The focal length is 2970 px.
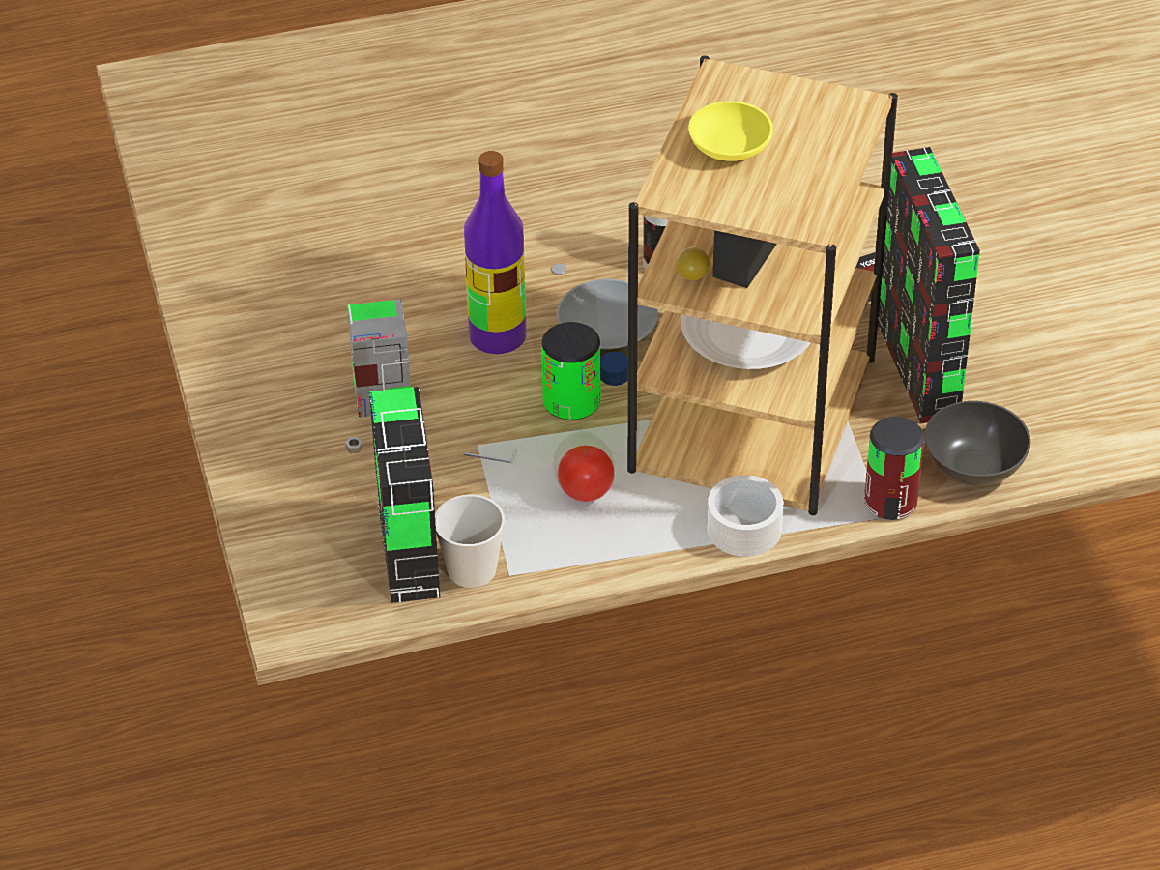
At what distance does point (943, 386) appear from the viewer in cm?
374.3

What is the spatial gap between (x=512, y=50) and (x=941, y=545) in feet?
3.815

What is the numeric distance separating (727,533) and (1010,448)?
1.298 ft

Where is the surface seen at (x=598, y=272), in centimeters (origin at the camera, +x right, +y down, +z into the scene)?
(2.5, -21.9, 399.1)

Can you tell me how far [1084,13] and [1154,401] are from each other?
0.813 m

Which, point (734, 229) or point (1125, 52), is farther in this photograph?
point (1125, 52)

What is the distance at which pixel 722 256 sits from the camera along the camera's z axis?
3.510 m

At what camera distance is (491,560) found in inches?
140.43

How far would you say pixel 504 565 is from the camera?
362.1 cm

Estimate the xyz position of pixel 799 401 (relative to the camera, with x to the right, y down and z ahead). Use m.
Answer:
(0.266, -0.040, 3.595)

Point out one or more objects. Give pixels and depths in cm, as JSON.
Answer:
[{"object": "can", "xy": [893, 468], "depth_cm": 359.7}]

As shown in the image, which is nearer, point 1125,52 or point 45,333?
point 1125,52

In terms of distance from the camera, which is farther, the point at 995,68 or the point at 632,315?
the point at 995,68

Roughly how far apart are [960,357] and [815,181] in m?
0.390

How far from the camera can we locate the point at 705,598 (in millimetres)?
4816

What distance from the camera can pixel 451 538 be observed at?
360.6 centimetres

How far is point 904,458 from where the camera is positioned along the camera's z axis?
3.585m

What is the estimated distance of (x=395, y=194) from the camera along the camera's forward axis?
410.5cm
